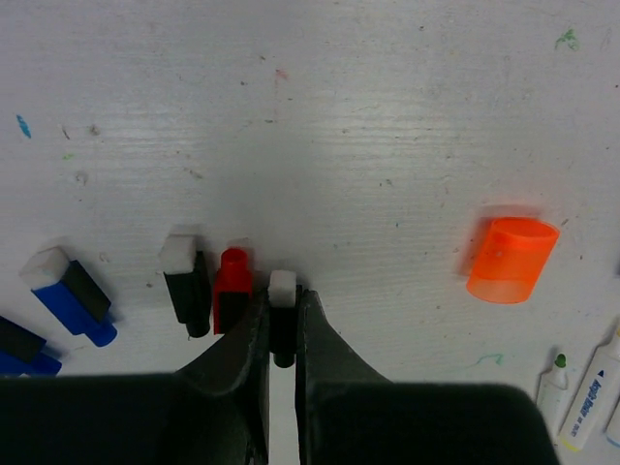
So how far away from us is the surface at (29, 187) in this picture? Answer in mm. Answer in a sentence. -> The camera is 114 mm from the surface at (29, 187).
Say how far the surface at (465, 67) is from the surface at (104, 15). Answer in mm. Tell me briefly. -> Looks like 99 mm.
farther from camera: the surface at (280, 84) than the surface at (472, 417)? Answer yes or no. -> yes
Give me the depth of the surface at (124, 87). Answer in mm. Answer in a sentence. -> Its depth is about 102 mm.
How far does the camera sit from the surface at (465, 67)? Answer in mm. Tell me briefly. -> Estimated at 110 mm.
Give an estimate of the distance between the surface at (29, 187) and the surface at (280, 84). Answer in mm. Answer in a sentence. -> I'd say 83 mm.
